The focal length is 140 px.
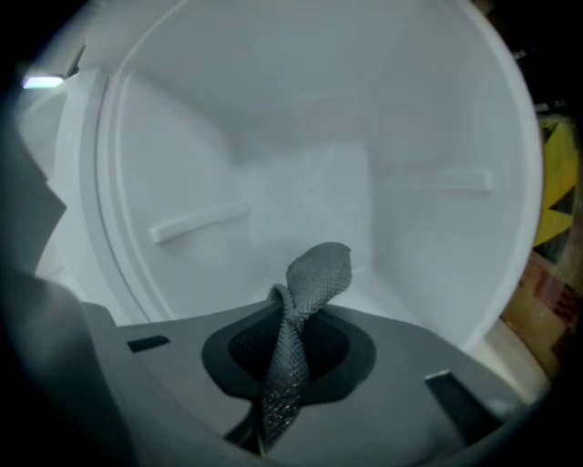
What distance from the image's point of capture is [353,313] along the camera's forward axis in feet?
0.237

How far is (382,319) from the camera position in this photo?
60mm

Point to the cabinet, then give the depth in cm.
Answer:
(310, 173), 17.8 cm

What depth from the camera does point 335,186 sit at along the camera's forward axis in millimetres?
179

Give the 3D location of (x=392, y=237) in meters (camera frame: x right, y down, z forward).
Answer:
(0.150, 0.009, 0.182)

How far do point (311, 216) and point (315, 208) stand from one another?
13 mm

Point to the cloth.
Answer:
(310, 273)

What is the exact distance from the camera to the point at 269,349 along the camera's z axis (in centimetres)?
7.3

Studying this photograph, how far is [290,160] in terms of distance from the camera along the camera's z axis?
0.578ft

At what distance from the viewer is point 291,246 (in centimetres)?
20.6

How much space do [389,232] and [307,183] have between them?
0.463 feet

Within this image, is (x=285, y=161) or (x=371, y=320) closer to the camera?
(x=371, y=320)

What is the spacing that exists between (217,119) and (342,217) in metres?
0.239

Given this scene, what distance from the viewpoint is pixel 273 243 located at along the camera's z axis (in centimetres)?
20.7

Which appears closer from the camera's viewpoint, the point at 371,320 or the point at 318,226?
the point at 371,320

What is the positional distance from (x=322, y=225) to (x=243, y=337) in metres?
0.166

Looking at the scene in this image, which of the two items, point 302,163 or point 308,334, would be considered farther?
point 302,163

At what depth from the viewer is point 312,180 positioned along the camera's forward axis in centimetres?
18.0

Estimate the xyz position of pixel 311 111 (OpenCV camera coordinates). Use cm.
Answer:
(2.5, -16.2, 15.1)
